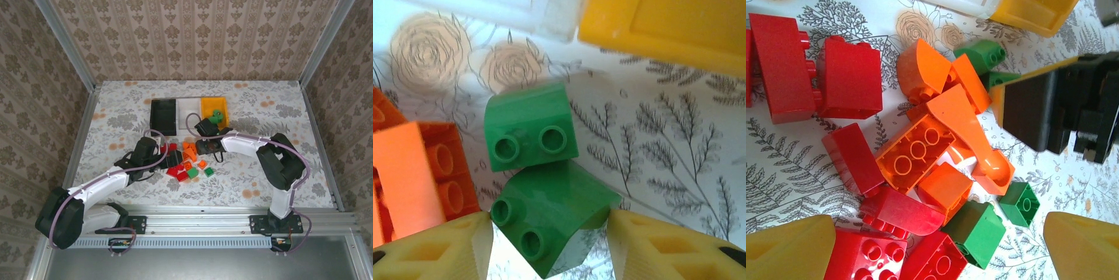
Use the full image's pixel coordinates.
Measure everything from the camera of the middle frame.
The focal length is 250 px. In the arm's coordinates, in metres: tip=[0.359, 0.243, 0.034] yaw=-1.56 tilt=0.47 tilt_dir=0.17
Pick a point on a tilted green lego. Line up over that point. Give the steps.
Tilted green lego: at (552, 217)
Spot straight below the gripper: (550, 222)
Offset right in the picture ≈ 0.001 m
Offset up in the picture ≈ 0.006 m
Picture right, in the arm's axes = (cos(yaw), sin(yaw)) = (cos(-1.56), sin(-1.56)) = (0.011, -1.000)
Picture up, in the arm's axes = (-sin(yaw), cos(yaw)) = (1.000, 0.011)
Move = offset right × picture right + offset up × picture up = 0.001 × (0.011, -1.000) + 0.006 × (1.000, 0.011) = (0.006, -0.001) m
New position = tip + move = (0.359, 0.243) + (0.006, -0.001) = (0.365, 0.242) m
Distance to move = √(0.006² + (-0.001)²) = 0.006 m
Lined up before moving (within 0.02 m)? 0.006 < 0.02, so yes
